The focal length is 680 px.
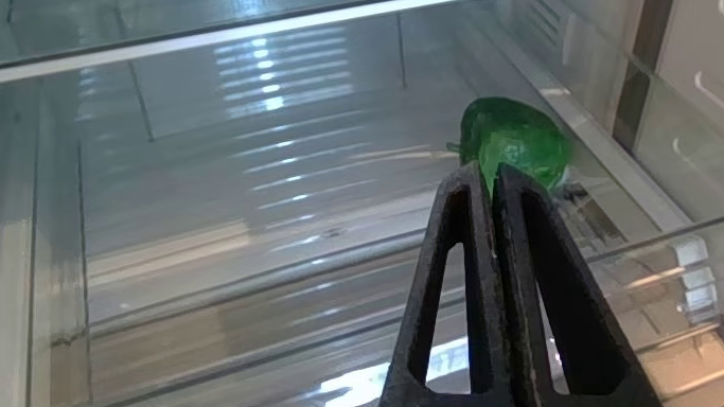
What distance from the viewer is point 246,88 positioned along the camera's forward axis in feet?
2.070

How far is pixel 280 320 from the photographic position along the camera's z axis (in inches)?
20.42

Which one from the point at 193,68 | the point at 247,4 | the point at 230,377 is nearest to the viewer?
the point at 230,377

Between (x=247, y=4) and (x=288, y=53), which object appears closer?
(x=247, y=4)

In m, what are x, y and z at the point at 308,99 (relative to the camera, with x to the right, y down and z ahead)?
(-0.045, -0.094, 0.632)

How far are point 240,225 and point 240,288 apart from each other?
1.95 inches

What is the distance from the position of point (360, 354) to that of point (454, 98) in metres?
0.377

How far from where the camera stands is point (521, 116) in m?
0.497

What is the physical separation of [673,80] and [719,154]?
2.48 inches

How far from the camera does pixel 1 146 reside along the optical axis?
510 mm

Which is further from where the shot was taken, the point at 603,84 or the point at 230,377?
the point at 603,84

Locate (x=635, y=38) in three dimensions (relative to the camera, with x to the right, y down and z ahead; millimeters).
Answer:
(198, -119, 478)

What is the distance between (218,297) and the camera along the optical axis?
53.9 centimetres

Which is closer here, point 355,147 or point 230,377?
point 230,377

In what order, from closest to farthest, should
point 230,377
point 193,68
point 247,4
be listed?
point 230,377
point 247,4
point 193,68

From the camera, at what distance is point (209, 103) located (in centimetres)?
62.4

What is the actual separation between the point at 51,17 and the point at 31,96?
0.555 feet

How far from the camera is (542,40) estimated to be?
1.986ft

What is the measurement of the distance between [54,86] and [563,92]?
1.394 ft

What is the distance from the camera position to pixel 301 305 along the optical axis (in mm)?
526

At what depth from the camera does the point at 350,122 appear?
616 mm

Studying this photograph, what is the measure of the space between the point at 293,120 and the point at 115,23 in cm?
20.6

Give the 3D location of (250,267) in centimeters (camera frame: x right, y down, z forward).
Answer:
(-8.3, 5.0, 54.0)
